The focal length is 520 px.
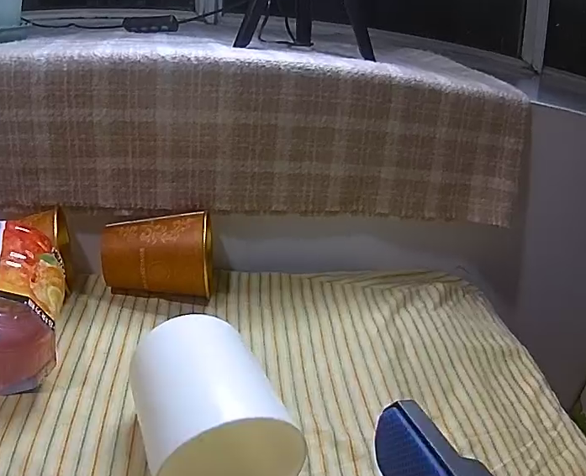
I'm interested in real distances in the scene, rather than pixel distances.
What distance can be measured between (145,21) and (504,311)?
543 millimetres

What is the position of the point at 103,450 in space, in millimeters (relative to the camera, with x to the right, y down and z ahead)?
(-102, 122, 262)

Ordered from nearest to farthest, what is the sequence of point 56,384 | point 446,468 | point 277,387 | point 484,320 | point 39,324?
point 446,468
point 39,324
point 56,384
point 277,387
point 484,320

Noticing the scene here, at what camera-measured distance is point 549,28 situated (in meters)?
1.227

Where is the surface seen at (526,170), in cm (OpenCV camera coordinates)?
(24.4, -6.7, 49.3)

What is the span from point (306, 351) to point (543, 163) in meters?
0.322

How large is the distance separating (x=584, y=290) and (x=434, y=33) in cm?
81.9

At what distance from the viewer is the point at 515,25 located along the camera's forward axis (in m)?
1.230

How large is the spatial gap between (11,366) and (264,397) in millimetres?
159

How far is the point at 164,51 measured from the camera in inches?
14.83

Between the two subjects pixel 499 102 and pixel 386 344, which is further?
pixel 499 102

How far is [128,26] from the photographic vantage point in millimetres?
556

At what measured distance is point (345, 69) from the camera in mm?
409

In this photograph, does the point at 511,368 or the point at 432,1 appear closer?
the point at 511,368

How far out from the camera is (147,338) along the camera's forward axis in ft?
0.899

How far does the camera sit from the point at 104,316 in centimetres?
37.8

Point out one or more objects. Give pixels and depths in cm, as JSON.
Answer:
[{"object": "plaid-covered sill", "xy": [89, 120], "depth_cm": 37.3}, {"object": "white cup", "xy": [213, 416], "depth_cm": 21.0}]

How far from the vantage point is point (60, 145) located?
37.6cm
